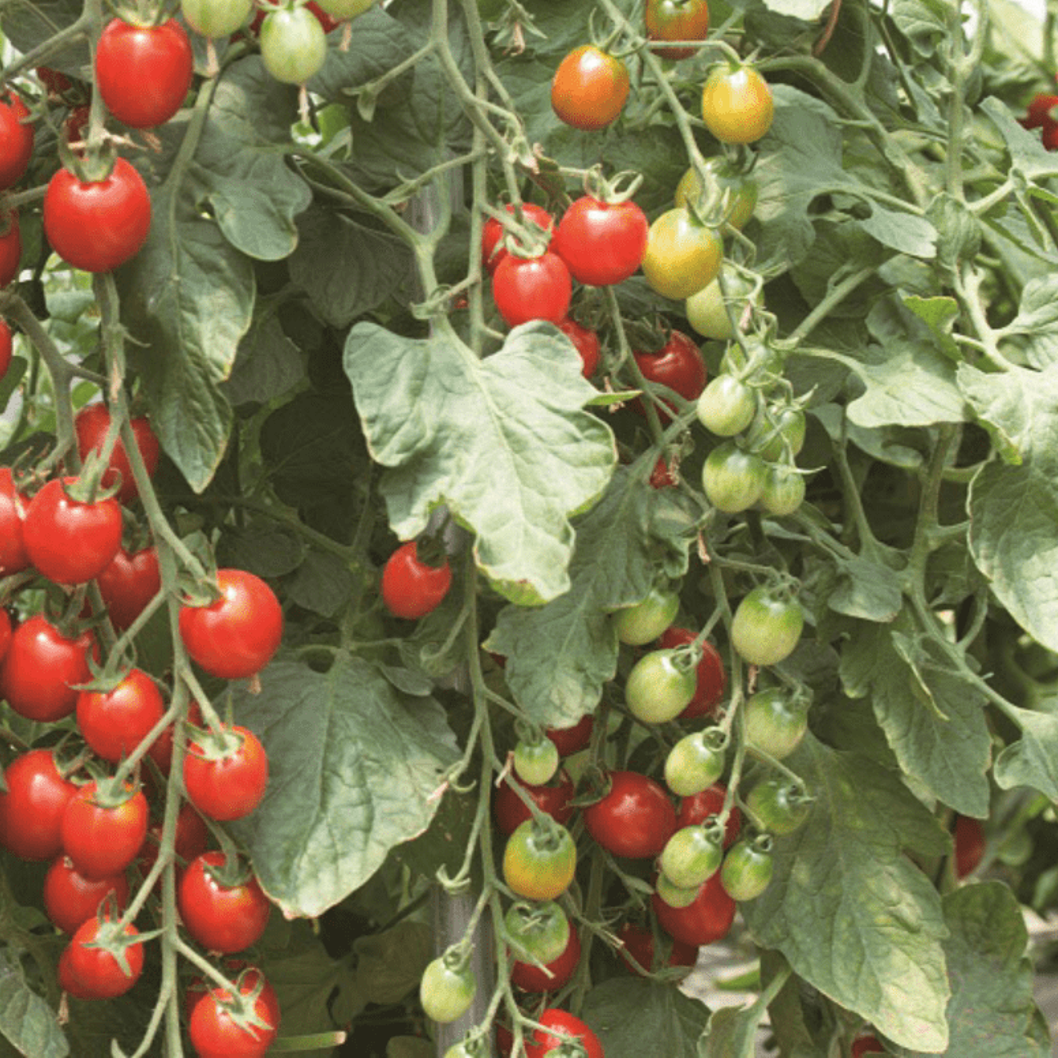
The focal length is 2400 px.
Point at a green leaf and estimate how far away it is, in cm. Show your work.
Pixel: (862, 897)
Edges: (810, 736), (897, 1042)
Span in pixels = sqrt((897 - 810)**2 + (1042 - 736)**2) = 318 px
True span ~ 9.2 cm
Distance from the camera = focal length * true span / span in pixels = 2400 * 9.2 / 318 = 69.4 cm
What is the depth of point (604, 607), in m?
0.644
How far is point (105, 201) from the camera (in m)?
0.583
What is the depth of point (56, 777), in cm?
60.8
